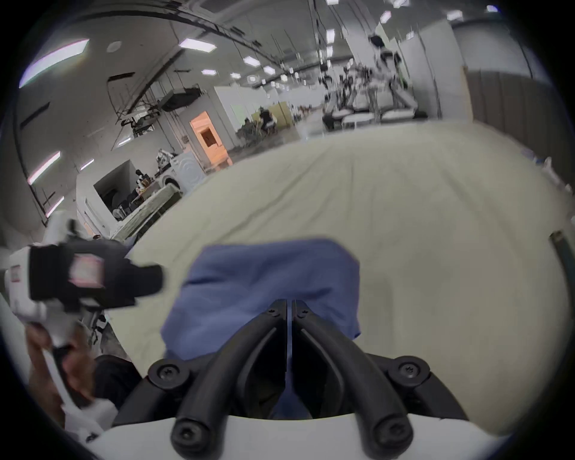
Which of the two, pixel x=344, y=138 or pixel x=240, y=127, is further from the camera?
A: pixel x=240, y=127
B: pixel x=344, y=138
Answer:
A
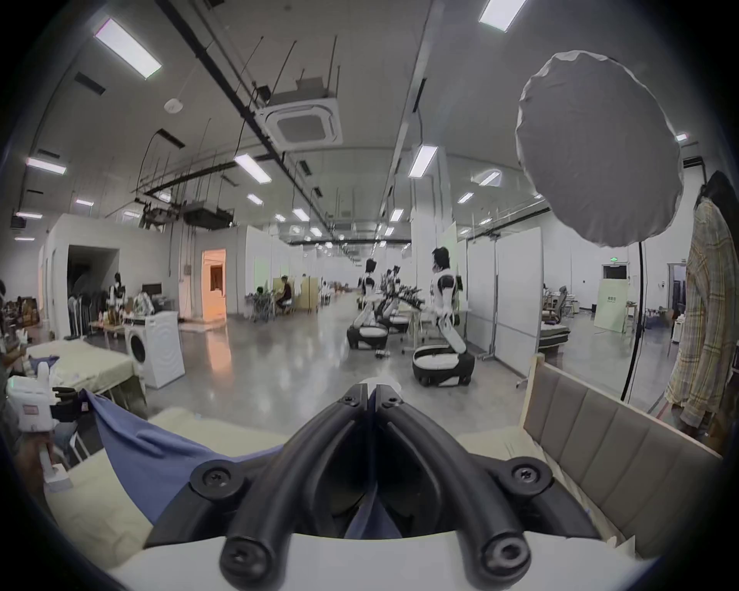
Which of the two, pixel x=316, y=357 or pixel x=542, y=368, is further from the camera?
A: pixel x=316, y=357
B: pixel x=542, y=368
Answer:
A
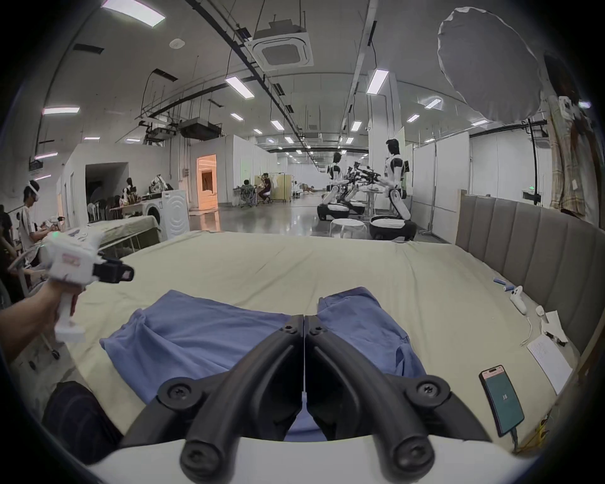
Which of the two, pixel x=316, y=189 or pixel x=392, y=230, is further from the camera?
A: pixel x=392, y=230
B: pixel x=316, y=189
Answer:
B
